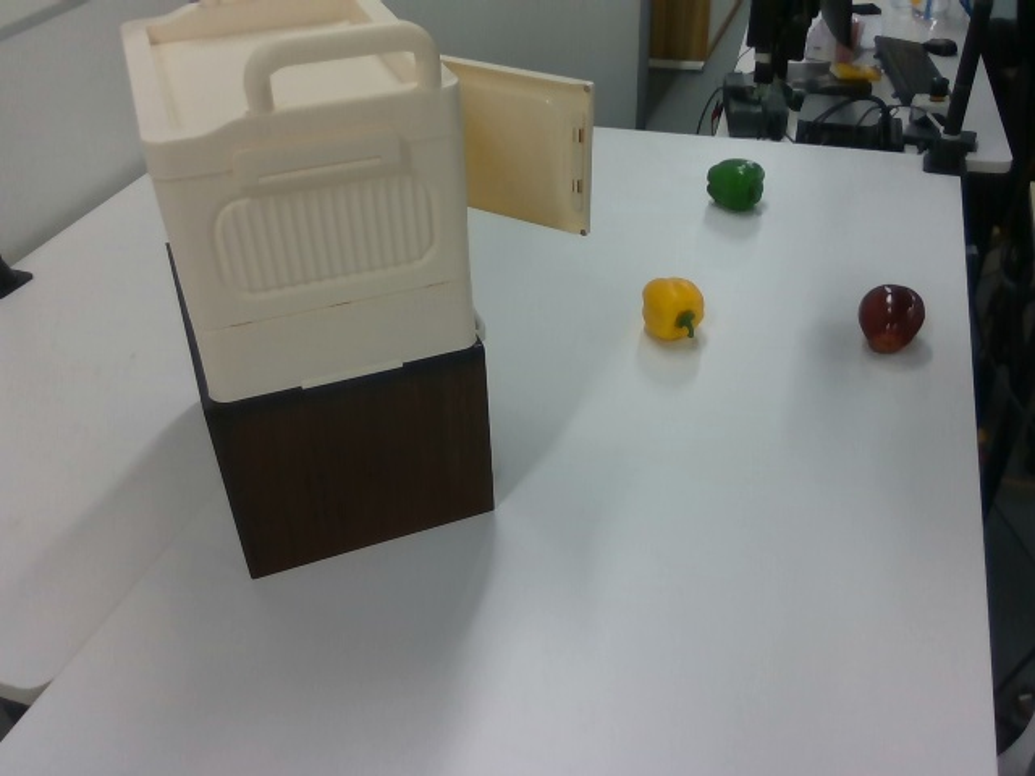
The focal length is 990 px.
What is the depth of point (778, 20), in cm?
112.8
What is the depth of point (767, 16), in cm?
108.6
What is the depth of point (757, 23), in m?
1.095
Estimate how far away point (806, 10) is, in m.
1.153
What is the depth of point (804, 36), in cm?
118.8
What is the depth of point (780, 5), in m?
1.105
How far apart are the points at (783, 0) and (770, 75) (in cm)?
8.1
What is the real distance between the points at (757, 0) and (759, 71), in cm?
8.4
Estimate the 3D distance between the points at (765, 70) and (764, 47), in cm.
3.6
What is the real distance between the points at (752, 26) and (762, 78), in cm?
6.5
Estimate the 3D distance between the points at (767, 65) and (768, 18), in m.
0.059
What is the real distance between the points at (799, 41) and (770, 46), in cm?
11.0
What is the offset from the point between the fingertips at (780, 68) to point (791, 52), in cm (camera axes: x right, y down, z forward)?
2.1, -2.8, 2.6
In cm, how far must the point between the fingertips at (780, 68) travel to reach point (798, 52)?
4.4
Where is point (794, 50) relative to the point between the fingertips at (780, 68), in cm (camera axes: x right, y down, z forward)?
2.4, -2.9, 2.2
